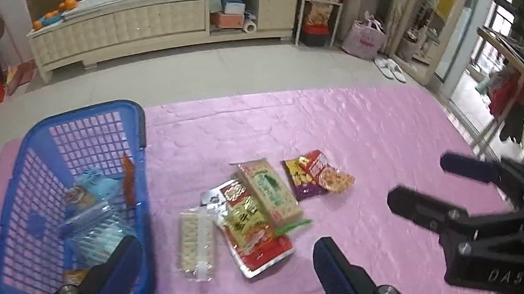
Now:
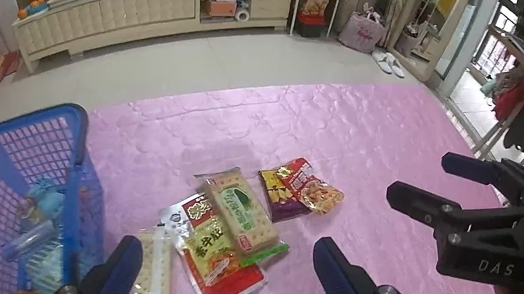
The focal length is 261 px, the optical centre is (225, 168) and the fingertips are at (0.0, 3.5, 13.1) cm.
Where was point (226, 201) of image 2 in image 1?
[259, 183]
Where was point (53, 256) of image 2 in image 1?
[108, 233]
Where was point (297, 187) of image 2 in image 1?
[315, 172]
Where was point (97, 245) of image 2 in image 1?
[144, 225]
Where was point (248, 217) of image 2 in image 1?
[278, 196]
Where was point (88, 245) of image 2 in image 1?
[138, 224]
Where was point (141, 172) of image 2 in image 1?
[180, 163]
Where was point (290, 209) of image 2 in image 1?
[311, 190]
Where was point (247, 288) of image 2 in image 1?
[280, 254]
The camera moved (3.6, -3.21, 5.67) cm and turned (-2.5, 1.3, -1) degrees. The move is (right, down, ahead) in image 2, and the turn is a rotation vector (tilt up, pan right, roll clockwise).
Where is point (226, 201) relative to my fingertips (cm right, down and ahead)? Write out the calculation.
Match in image 1: (259, 183)
Lens distortion: small
Corrected for the turn = (259, 183) rotated by (2.5, -1.3, 1) degrees = (253, 172)
Disparity in y = 172 - 201 = -29 px
Pixels from centre = 172 - 168 = 4 px
Depth = (focal length * move down - pixels from centre * move ahead) / disparity = (261 * (-3.21) - 4 * 5.67) / (-29) = (-837.81 - 22.68) / (-29) = -860.49 / (-29) = 29.7 cm
Right of the camera = (x - centre x) * depth / focal length = (226 - 225) * 29.7 / 261 = 0.1 cm
Down from the camera = (y - centre y) * depth / focal length = (201 - 168) * 29.7 / 261 = 3.8 cm
From the fingertips = (right, down, depth) - fingertips = (0.1, 3.8, 29.7) - (0.0, 3.5, 13.1) = (0.1, 0.3, 16.6) cm
Between the fingers? no
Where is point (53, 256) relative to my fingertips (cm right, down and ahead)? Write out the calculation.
Match in image 1: (108, 233)
Lens distortion: too large to triangulate
Depth by eye ~ 21.6 cm
Right of the camera ~ -18.0 cm
Down from the camera ~ 9.2 cm
From the fingertips = (right, down, depth) - fingertips = (-18.0, 9.2, 21.6) - (0.0, 3.5, 13.1) = (-18.0, 5.7, 8.5) cm
Between the fingers? no
